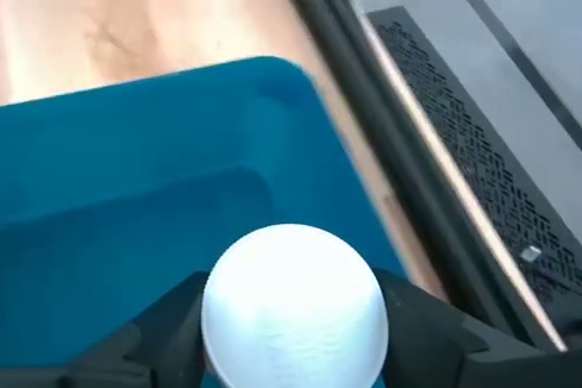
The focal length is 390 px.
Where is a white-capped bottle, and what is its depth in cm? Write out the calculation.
Location: (294, 321)
Opposite edges: (201, 324), (387, 324)
Size in the image = 387 − 201 = 186 px
Actual size ≈ 4.1 cm
Depth = focal length × actual size / size in the image = 390 × 4.1 / 186 = 8.6 cm
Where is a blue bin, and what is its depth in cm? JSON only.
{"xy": [93, 226], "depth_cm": 18.7}
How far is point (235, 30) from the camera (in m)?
0.245
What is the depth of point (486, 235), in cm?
18.5
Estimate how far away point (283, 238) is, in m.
0.095
